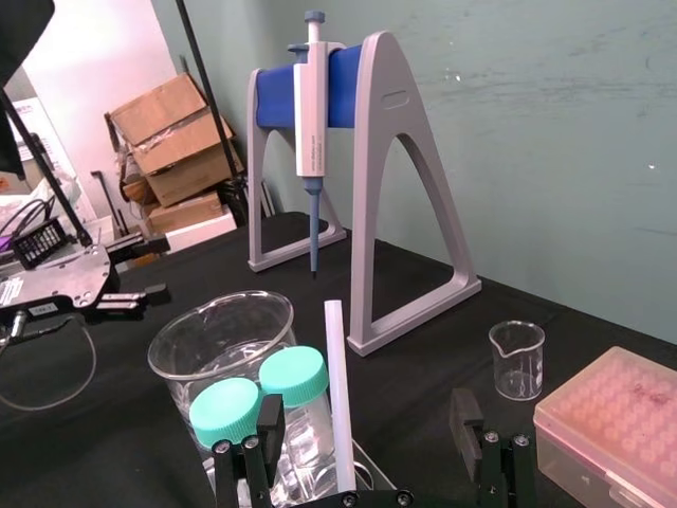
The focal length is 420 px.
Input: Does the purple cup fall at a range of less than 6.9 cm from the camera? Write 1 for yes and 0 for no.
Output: The camera can't see the purple cup from here.
Input: Tell me the distance from the camera to the stirring rod. (in centimetres) No need to be exact.
Output: 16 cm
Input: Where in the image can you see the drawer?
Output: I can't find the drawer in this picture.
